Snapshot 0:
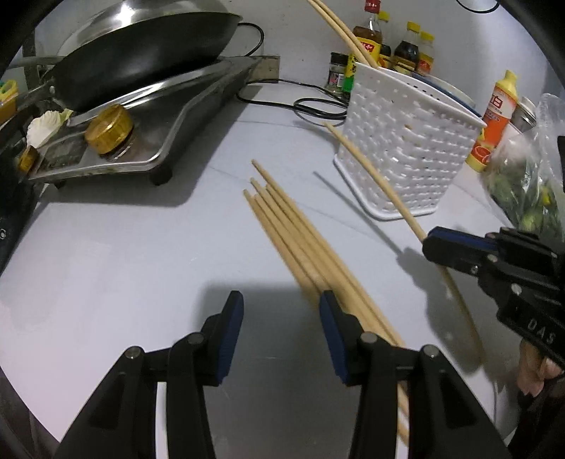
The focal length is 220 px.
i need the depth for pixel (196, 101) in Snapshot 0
Roughly 14.4 cm
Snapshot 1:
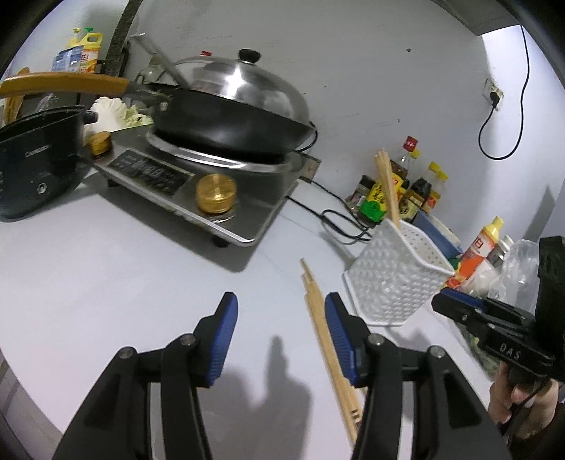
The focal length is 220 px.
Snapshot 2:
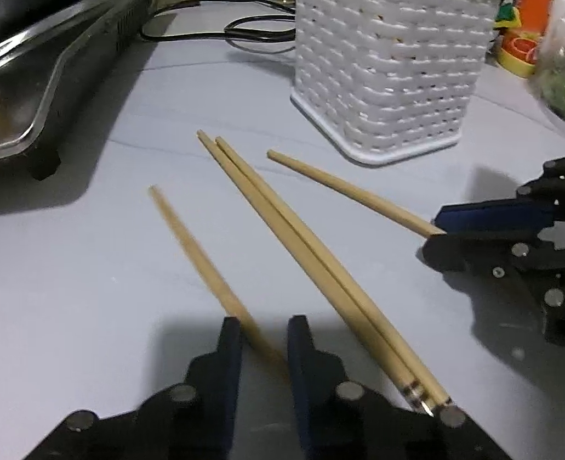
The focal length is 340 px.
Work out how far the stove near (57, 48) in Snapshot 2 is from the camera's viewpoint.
Roughly 14.7 cm
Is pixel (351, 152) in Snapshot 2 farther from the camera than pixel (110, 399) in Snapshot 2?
Yes
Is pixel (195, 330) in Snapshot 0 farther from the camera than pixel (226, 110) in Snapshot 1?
No
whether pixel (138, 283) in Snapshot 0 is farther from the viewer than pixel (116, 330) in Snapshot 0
Yes
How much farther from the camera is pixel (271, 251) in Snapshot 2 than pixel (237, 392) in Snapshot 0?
5.6 cm
